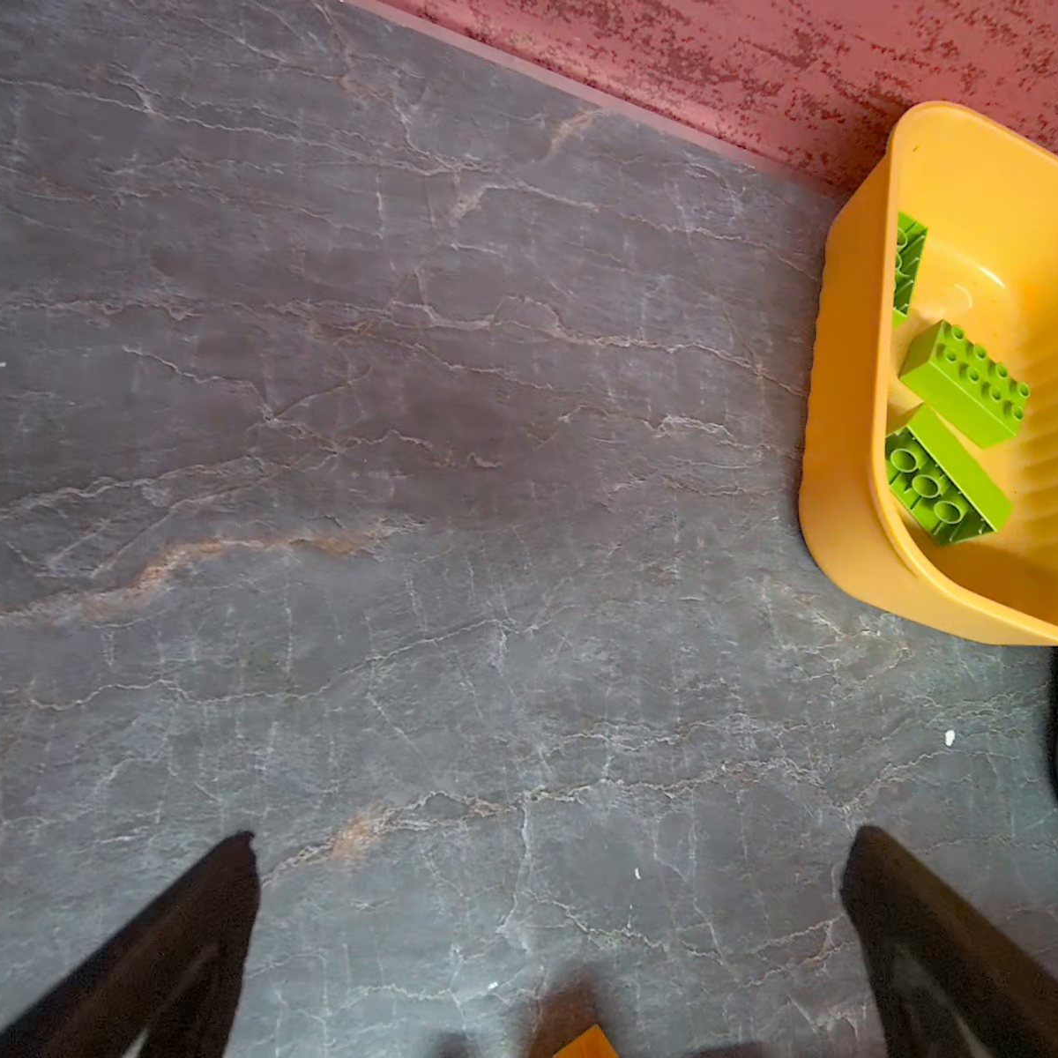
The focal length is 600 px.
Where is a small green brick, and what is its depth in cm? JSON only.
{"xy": [949, 372], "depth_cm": 31.5}
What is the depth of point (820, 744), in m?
0.269
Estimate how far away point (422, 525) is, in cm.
24.5
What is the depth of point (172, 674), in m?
0.209
